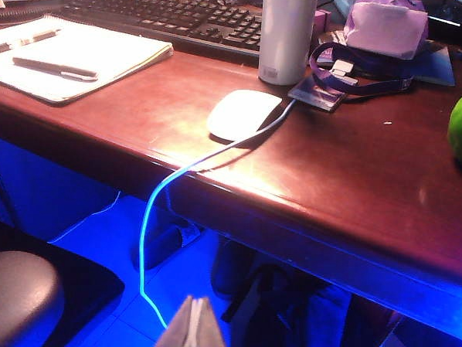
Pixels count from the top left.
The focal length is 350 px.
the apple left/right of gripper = Right.
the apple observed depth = 12.6 inches.
